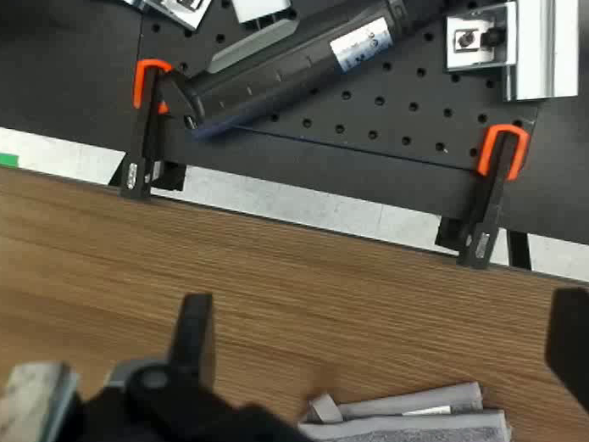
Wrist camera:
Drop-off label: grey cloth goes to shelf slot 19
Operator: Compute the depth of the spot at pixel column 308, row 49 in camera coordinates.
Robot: 45.5 cm
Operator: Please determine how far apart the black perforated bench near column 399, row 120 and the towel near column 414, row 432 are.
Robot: 26.3 cm
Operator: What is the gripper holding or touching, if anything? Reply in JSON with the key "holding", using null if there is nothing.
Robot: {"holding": null}
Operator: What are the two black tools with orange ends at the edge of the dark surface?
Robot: Clamps
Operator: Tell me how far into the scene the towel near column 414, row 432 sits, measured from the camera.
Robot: 52.9 cm
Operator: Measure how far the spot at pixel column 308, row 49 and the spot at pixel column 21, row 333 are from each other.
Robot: 36.4 cm
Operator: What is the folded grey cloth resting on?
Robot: The folded grey cloth is on the brown wood-grain surface.
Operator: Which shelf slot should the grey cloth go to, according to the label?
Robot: The grey cloth should go to shelf slot 19.
